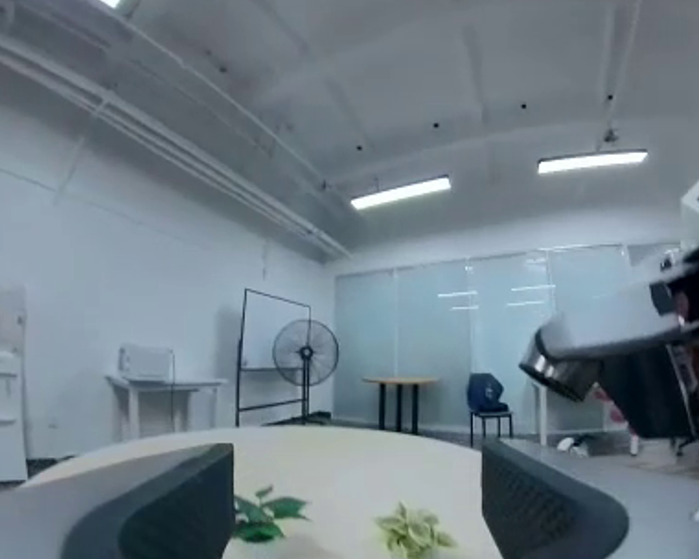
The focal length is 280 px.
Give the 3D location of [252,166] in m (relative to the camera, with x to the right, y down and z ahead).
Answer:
(-1.240, -1.468, 3.410)

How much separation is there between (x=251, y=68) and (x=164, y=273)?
2.206 meters

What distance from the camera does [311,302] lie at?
4310 millimetres

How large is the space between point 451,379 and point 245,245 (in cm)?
316.5

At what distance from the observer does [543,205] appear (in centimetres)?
333.4

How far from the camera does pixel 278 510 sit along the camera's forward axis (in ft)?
0.868

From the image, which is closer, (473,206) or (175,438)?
(175,438)

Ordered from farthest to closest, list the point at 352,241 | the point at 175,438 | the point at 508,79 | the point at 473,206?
the point at 352,241 → the point at 473,206 → the point at 508,79 → the point at 175,438

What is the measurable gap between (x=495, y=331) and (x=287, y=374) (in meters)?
2.667

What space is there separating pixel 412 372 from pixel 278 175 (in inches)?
131.37

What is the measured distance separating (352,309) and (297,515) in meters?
4.122

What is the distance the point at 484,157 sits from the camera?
3331 millimetres

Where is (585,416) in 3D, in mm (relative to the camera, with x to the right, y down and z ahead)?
(2797, 1566, 2398)

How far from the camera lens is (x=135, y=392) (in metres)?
1.557

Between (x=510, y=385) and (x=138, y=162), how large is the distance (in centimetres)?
474.8

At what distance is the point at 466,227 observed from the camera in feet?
12.513

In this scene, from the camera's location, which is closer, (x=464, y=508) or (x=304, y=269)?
(x=464, y=508)

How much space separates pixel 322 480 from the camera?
479mm

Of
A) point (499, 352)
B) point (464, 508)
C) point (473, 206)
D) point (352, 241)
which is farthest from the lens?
point (352, 241)

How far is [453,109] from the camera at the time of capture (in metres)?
2.859

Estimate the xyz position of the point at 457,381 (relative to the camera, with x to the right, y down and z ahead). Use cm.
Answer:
(140.5, 132.2, 330.5)

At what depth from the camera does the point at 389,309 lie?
4070 mm

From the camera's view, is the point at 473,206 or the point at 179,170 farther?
the point at 473,206
